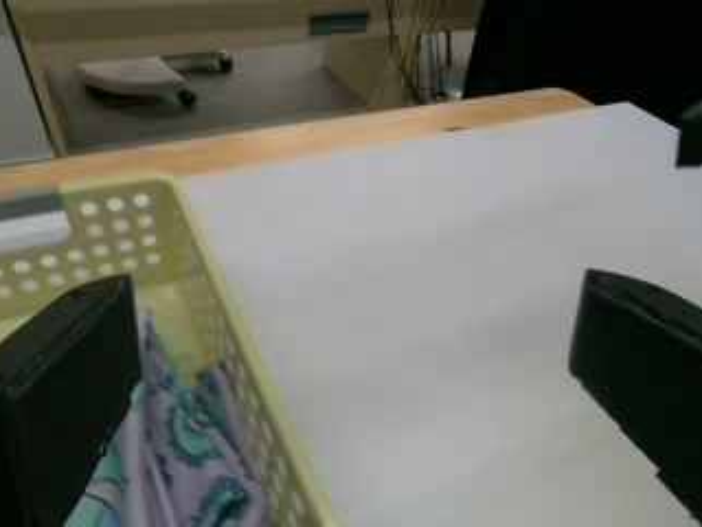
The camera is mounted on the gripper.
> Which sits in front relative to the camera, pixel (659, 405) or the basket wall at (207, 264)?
Pixel (659, 405).
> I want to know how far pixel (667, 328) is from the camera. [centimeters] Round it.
Looks like 7 centimeters.
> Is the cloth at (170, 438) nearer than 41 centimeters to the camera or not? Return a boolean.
true
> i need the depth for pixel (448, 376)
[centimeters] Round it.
Somewhere near 30 centimeters.
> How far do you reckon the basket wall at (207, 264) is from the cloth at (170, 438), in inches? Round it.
About 3 inches apart.
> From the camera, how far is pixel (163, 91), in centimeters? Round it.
Roughly 163 centimeters from the viewpoint.
